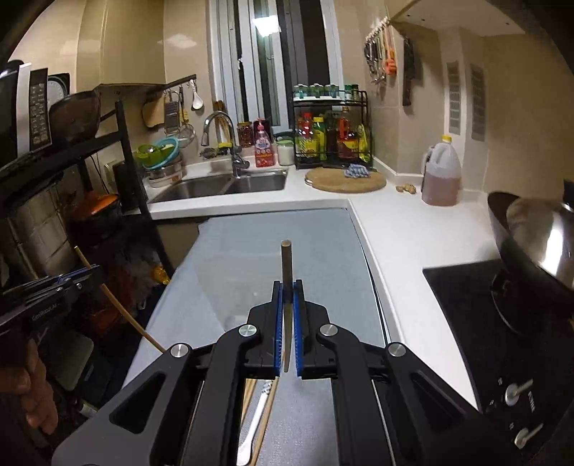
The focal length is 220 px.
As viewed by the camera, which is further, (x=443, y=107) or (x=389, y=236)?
(x=443, y=107)

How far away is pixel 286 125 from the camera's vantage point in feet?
4.036

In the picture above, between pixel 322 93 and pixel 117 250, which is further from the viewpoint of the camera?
pixel 322 93

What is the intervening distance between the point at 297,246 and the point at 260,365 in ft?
1.765

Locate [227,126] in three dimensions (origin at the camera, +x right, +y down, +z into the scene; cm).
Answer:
(-36.1, -65.1, 118.5)

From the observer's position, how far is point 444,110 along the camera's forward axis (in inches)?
23.74

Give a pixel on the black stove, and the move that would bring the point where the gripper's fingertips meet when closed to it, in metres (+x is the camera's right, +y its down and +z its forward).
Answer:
[463,305], offset (0.324, 0.094, 0.164)

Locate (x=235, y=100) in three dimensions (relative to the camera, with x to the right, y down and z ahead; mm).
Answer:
(-329, -854, 1196)

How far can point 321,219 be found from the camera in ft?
2.319

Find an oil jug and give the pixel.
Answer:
(441, 179)

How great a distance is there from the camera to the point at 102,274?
6.36 inches

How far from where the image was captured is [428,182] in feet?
2.092

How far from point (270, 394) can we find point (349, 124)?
116.0 centimetres

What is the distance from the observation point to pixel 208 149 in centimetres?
111.8

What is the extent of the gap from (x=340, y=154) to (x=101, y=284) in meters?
1.116

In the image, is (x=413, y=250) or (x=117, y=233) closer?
(x=413, y=250)

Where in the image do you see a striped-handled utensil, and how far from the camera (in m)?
(257, 412), 0.244 m

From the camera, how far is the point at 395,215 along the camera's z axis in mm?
607

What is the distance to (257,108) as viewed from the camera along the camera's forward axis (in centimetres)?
119.7

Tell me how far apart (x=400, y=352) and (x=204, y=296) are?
478 mm
